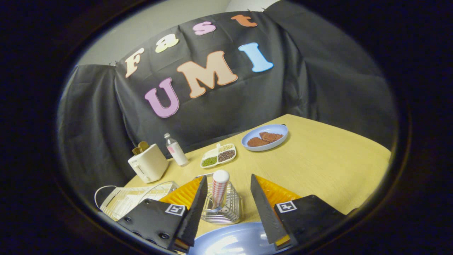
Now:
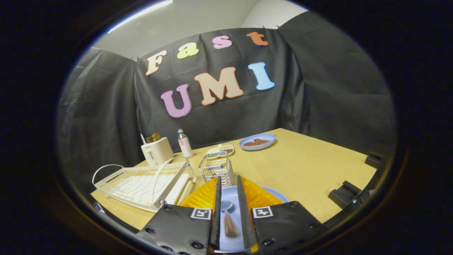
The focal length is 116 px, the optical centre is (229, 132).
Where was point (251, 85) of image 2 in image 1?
[245, 68]
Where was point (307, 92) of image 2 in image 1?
[310, 72]
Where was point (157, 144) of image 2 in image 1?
[143, 157]
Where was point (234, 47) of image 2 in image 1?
[218, 31]
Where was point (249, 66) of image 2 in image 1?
[239, 48]
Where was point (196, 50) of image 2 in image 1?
[176, 40]
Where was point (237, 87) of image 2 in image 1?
[229, 72]
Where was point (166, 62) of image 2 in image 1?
[145, 59]
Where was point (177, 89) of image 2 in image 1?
[160, 85]
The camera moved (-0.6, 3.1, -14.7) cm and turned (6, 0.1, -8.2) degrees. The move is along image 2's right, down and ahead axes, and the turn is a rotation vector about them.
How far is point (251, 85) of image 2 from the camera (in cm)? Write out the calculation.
In image 1: (245, 68)
Lens distortion: too large to triangulate
Depth ≈ 87.2 cm
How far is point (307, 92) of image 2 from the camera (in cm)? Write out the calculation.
In image 1: (310, 72)
Lens distortion: too large to triangulate
Depth ≈ 77.6 cm
